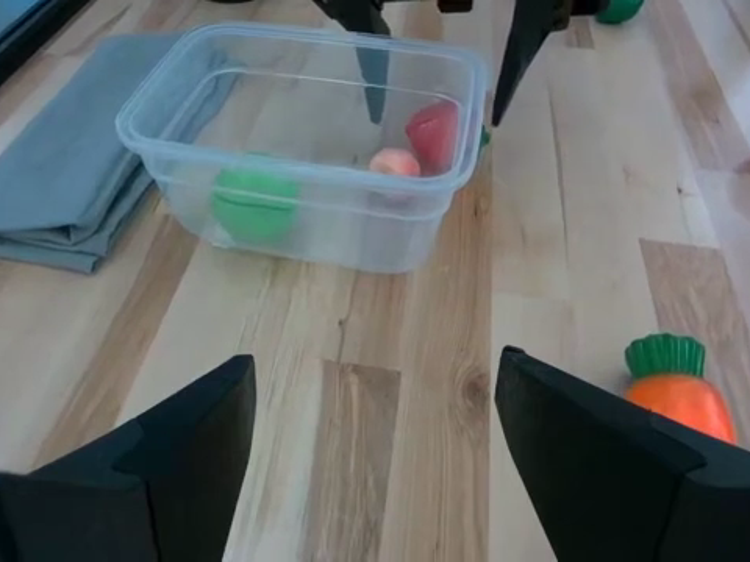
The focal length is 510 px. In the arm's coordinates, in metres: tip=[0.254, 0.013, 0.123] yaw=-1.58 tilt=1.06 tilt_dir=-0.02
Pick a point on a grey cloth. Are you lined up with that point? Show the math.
Grey cloth: pixel (44, 211)
Going straight down, the gripper lands at: (347, 540)
Offset right in the image ~ -0.175 m
Offset up in the image ~ 0.171 m
Image right, in the arm's axes = (cos(yaw), sin(yaw)) = (cos(-1.58), sin(-1.58)) = (-0.009, -1.000)
Image up, in the arm's axes = (-sin(yaw), cos(yaw)) = (1.000, -0.009)
Move = offset right * image right + offset up * image up = -0.175 * (-0.009, -1.000) + 0.171 * (1.000, -0.009) = (0.173, 0.173) m
Target = tip + move = (0.254, 0.013) + (0.173, 0.173) = (0.427, 0.186) m
Distance to move = sqrt(0.173**2 + 0.173**2) = 0.245 m
Lined up (within 0.02 m)? 0.245 >= 0.02, so no
